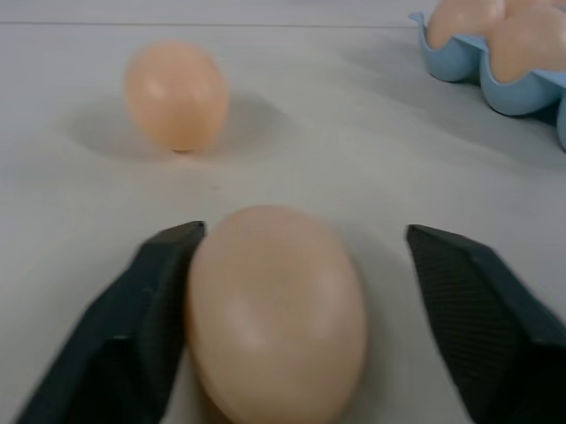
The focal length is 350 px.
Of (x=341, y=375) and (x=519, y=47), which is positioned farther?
(x=519, y=47)

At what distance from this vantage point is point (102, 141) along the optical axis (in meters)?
0.14

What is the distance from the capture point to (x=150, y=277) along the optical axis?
0.229 ft

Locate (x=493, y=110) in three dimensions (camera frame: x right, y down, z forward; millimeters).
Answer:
(117, -56, 191)

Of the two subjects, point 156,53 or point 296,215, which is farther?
point 156,53

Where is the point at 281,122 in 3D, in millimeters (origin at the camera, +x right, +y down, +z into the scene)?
(0, -43, 164)

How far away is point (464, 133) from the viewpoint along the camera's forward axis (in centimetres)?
17.2

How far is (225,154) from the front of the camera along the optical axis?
0.471 ft

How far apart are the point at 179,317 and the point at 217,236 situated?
20 mm

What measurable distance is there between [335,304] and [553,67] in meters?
0.16

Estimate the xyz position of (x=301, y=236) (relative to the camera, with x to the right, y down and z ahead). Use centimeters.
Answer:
(0.4, 0.6, 8.1)

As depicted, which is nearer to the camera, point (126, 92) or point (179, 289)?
point (179, 289)

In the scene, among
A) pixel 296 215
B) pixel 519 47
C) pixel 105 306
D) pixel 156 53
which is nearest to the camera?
pixel 105 306

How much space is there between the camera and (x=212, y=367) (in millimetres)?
69

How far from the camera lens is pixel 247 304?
7.0cm

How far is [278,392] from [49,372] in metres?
0.04

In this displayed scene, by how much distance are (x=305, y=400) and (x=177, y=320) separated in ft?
0.10

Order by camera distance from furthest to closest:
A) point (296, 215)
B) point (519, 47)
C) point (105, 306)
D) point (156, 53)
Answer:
point (519, 47)
point (156, 53)
point (296, 215)
point (105, 306)

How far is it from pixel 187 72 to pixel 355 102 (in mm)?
96

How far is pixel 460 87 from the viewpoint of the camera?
0.21 m

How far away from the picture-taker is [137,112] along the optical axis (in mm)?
127

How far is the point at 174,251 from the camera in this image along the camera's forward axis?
0.257 ft

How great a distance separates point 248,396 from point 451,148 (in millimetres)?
143
